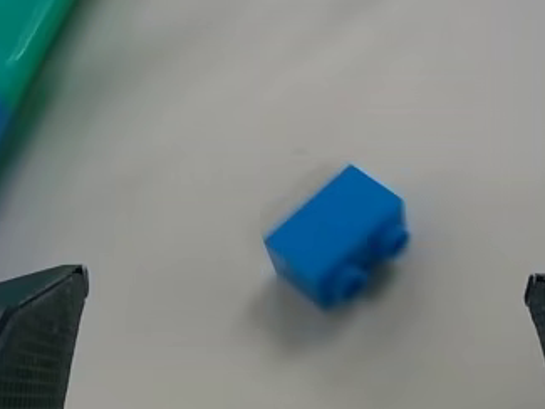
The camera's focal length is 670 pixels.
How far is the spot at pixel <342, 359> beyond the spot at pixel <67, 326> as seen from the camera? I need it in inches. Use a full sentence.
Along the viewing axis, the spot at pixel <342, 359> lies beyond the spot at pixel <67, 326> by 2.8 in.
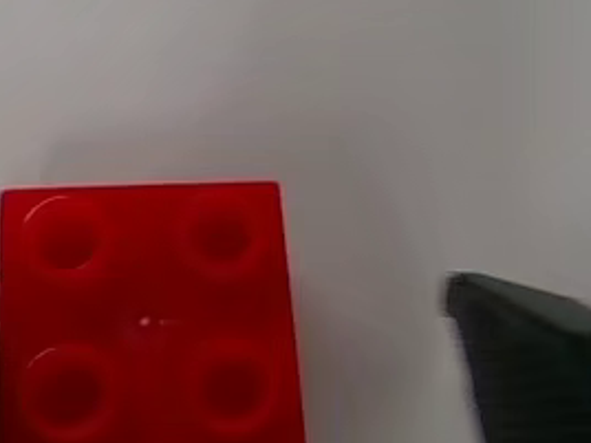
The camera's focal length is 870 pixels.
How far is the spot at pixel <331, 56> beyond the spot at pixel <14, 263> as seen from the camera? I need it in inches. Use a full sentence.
Along the viewing axis, the spot at pixel <331, 56> lies beyond the spot at pixel <14, 263> by 1.5 in.
